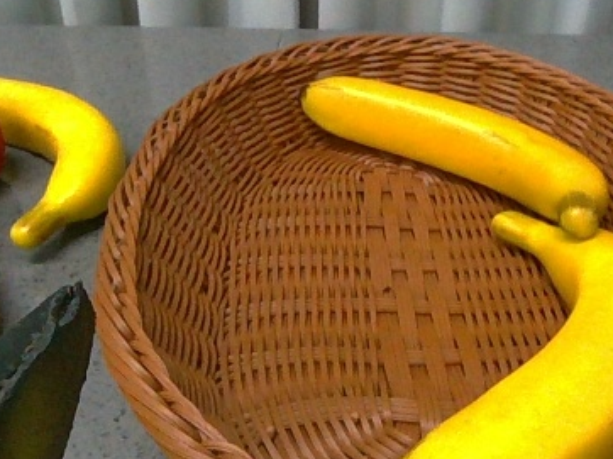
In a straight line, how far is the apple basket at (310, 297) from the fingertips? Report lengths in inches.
about 8.4 in

